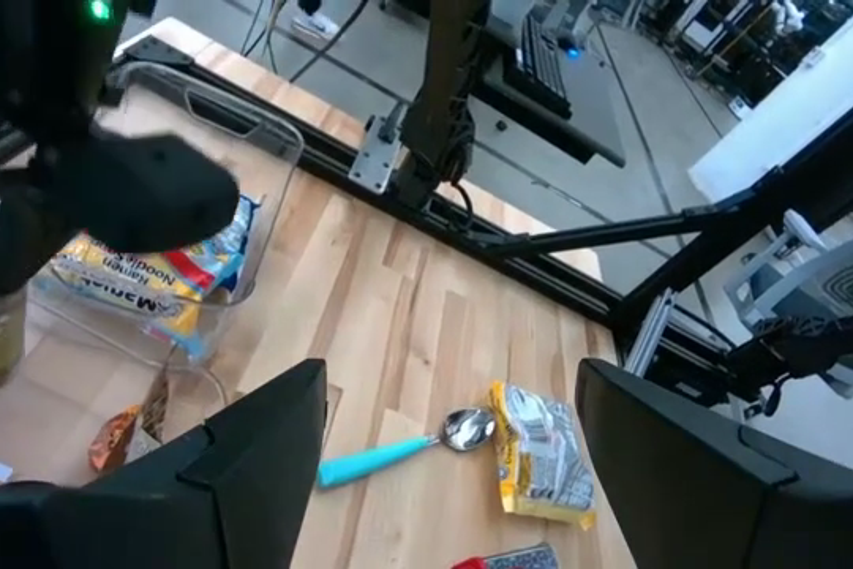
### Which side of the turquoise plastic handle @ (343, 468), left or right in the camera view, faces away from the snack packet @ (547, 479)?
Left

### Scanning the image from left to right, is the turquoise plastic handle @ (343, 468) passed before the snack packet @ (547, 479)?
Yes

